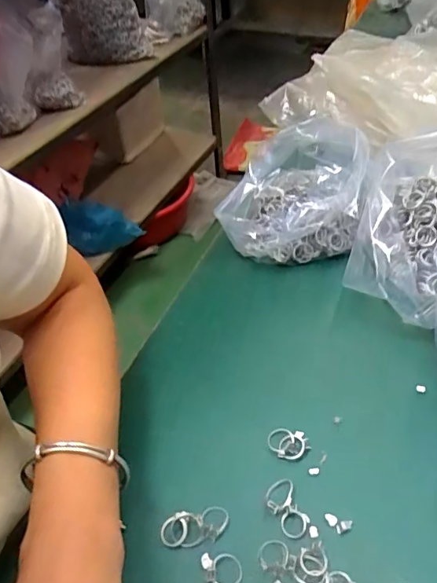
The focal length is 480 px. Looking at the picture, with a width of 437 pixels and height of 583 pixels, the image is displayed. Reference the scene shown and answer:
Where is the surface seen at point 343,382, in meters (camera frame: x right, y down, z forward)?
(0.105, 0.076, 0.404)

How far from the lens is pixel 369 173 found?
486 millimetres

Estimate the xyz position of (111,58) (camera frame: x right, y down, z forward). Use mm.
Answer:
(-270, -587, 1227)

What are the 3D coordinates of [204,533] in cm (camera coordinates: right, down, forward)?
(-0.9, 16.1, 32.0)

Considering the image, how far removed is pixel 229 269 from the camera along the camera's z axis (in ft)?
1.73

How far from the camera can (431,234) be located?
46.5 cm

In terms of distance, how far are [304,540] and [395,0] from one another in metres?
1.08

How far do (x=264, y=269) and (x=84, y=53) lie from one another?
1.01 m

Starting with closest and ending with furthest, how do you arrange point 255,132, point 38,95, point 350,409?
point 350,409, point 38,95, point 255,132

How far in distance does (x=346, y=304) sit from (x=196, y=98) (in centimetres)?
197.4

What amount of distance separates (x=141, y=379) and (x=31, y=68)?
36.54 inches

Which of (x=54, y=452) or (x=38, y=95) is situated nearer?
(x=54, y=452)

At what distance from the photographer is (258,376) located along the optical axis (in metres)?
0.43

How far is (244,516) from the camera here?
0.33m

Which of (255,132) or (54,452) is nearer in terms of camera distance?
(54,452)

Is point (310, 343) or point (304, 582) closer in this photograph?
point (304, 582)

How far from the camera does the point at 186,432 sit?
15.20 inches

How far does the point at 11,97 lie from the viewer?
104.6cm

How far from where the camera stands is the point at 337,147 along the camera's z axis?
0.48 metres

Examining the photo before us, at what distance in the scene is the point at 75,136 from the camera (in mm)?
1561

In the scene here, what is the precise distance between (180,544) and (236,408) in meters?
0.12

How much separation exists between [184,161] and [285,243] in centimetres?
131.1

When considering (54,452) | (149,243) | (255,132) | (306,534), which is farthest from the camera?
(255,132)
